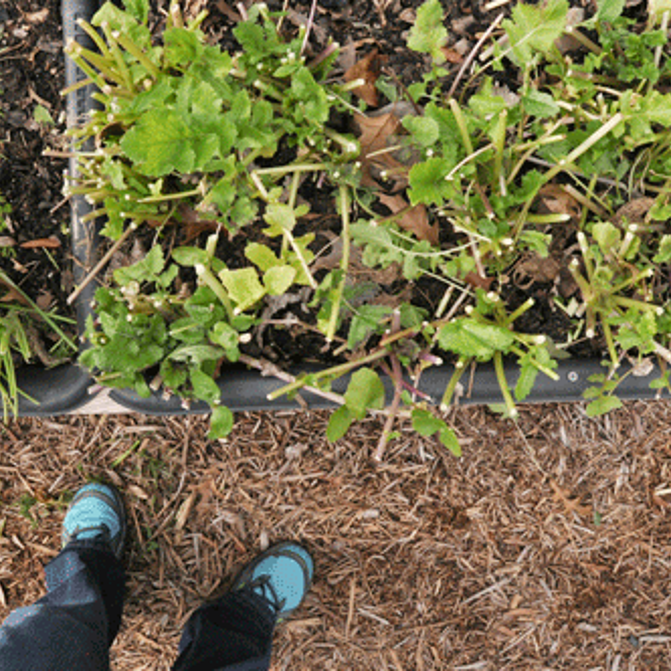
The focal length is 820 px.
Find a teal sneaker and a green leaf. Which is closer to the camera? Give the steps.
Teal sneaker: at (279, 577), depth ≈ 118.0 cm
Green leaf: at (473, 338), depth ≈ 80.7 cm
Depths: 80.7 < 118.0
Closer: green leaf
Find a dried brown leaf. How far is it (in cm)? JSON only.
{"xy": [380, 148], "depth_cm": 88.5}
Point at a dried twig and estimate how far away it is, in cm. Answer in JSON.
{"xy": [288, 376], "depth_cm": 90.0}
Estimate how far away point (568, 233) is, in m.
0.903
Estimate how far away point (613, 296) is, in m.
0.875
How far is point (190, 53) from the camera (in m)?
0.797
